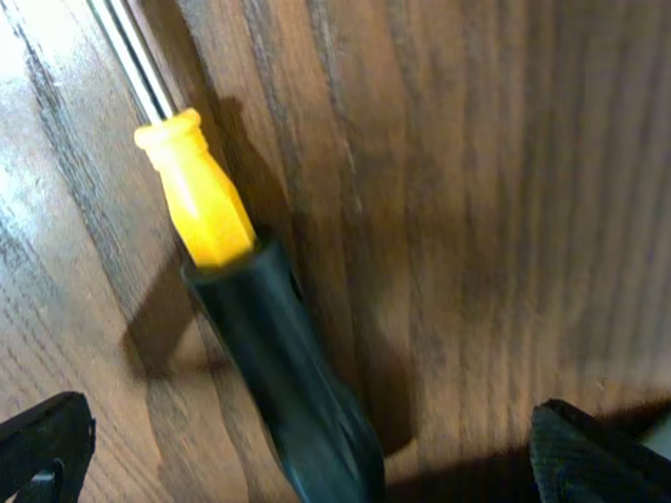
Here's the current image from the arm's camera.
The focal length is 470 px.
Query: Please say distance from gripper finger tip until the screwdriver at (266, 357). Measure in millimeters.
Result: 19mm.
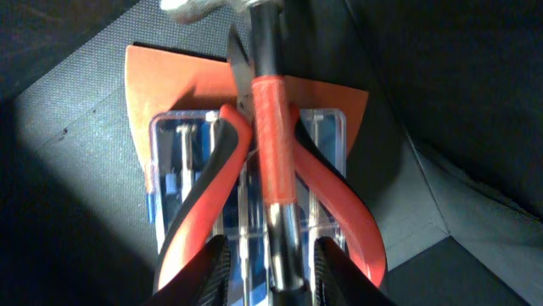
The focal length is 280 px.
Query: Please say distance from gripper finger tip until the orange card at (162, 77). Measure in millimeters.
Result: 73mm.
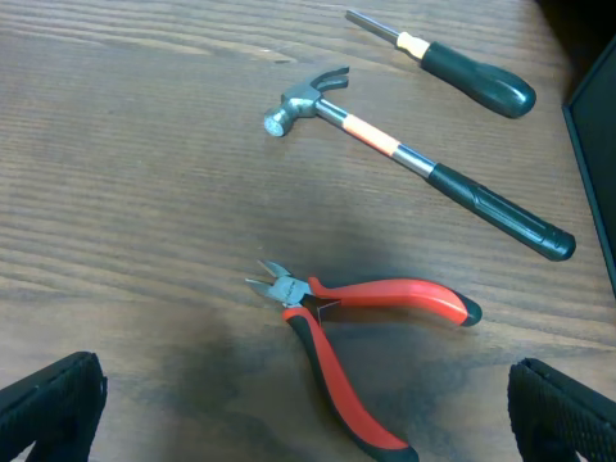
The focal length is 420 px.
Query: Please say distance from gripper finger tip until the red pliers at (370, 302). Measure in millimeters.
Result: 103mm.
